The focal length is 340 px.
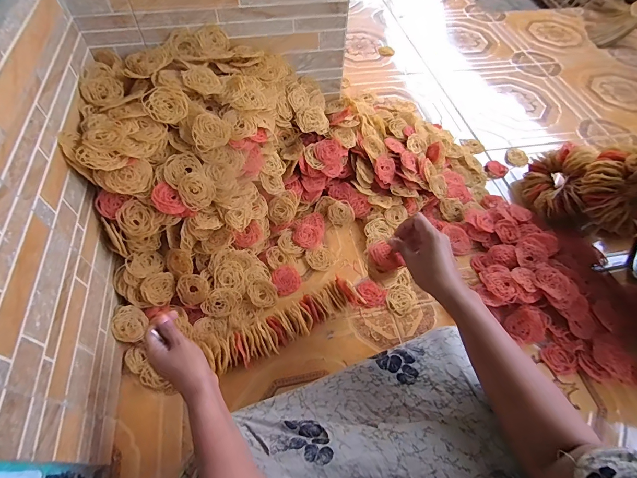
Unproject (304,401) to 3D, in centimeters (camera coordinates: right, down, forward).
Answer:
(-2.2, 24.4, 51.5)

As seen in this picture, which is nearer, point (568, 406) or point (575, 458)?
point (575, 458)

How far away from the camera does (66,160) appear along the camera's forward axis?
513mm

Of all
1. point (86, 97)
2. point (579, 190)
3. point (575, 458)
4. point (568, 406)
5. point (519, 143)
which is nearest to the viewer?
point (575, 458)

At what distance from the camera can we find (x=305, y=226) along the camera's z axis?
30.20 inches

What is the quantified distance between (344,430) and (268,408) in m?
0.127

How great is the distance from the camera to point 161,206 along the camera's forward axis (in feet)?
1.884

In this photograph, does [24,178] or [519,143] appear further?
[519,143]

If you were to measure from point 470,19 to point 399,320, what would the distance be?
1405 mm

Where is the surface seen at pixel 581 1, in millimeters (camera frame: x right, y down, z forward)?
(1215, -1097, 1583)

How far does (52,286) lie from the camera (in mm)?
445

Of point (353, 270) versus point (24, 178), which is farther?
point (353, 270)

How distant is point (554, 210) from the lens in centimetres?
76.0

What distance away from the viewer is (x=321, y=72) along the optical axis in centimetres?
78.9

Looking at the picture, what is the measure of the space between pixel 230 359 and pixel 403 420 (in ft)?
0.934

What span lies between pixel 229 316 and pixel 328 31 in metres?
0.617

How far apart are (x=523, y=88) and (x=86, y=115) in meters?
1.257

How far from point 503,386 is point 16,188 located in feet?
2.056

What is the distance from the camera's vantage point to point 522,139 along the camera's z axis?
100.2cm

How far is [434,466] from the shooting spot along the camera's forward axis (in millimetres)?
414

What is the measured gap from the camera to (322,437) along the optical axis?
44.4cm

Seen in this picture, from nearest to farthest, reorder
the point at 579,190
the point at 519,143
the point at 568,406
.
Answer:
the point at 568,406 < the point at 579,190 < the point at 519,143

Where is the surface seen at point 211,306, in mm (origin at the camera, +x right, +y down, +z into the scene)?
(-202, 127, 647)
